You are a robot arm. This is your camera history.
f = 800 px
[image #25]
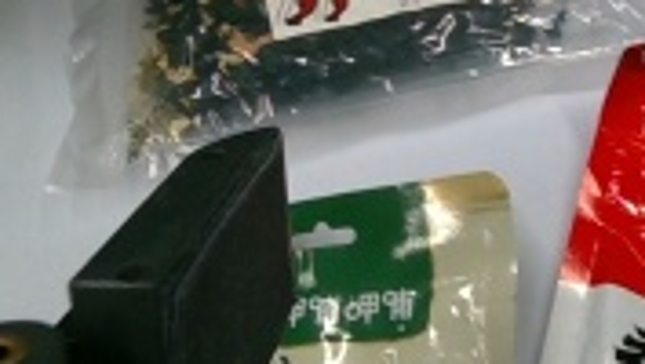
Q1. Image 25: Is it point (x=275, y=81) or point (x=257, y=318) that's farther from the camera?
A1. Point (x=275, y=81)

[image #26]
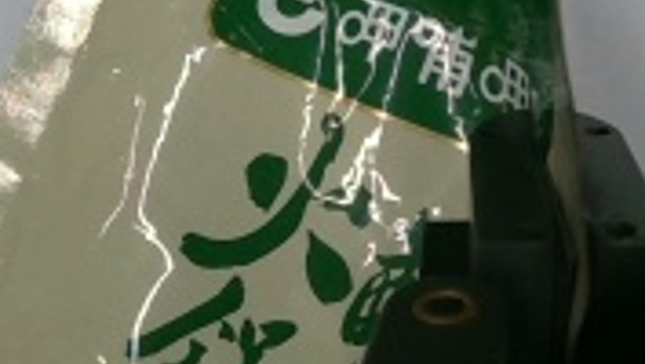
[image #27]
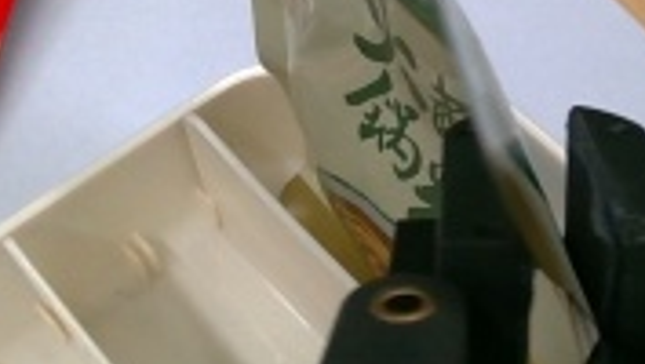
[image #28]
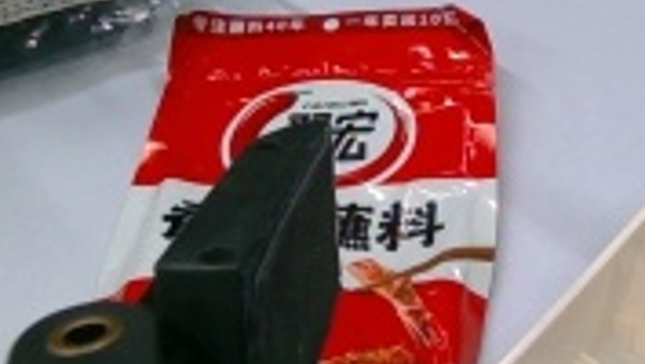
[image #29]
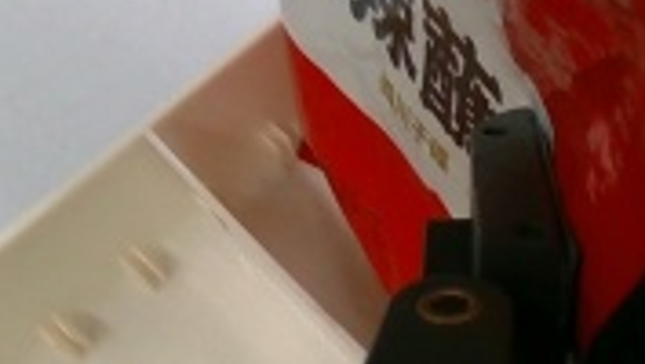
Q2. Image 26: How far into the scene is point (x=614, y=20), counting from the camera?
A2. ~0.113 m

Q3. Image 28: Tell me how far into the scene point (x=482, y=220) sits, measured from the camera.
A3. ~0.315 m

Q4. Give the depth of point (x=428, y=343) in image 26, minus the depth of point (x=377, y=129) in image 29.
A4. -0.108 m

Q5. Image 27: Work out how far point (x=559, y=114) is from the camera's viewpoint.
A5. ~0.280 m

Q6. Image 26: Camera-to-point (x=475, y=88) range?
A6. ~0.098 m

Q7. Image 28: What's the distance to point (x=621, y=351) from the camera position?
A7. ~0.265 m

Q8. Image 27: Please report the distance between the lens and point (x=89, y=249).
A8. ~0.220 m

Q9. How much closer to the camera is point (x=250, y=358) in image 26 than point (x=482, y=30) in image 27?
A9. 0.192 m

